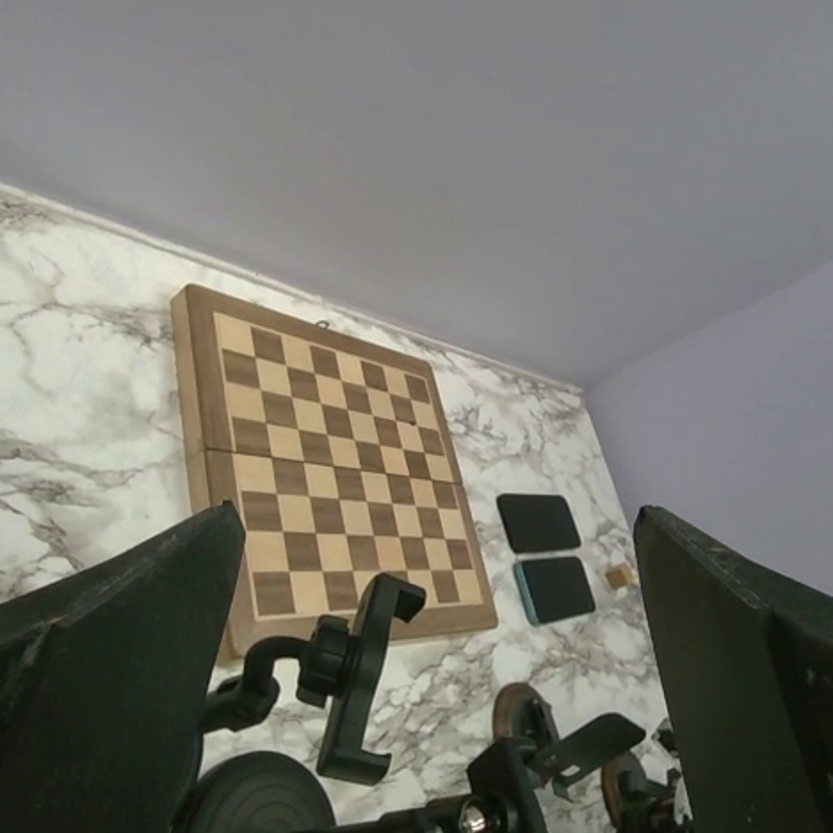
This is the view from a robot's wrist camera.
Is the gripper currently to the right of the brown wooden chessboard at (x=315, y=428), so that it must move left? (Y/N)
Y
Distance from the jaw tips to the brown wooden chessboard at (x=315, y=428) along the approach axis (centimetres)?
29.4 centimetres
